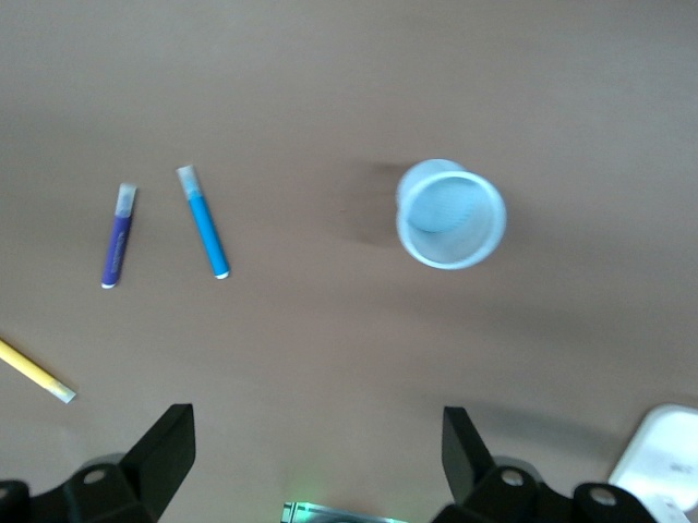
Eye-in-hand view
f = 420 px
the blue marker at (188, 174) approach depth from the fingertips: 313 mm
hand-cam up/down offset from the gripper axis to the blue marker at (188, 174): up: 121 mm
end effector lateral offset to the blue marker at (188, 174): left: 165 mm
